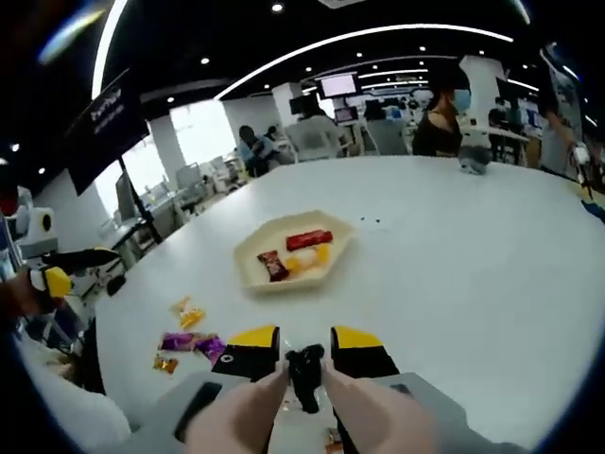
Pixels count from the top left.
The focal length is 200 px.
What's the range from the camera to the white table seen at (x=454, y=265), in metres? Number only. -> 0.228
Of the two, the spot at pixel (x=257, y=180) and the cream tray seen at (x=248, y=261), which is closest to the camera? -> cream tray seen at (x=248, y=261)
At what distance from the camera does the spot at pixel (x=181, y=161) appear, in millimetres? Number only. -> 4028
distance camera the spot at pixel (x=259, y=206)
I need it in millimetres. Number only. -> 627
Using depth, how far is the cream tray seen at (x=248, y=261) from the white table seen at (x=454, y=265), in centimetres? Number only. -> 34.4
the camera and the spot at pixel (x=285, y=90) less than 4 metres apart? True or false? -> False.
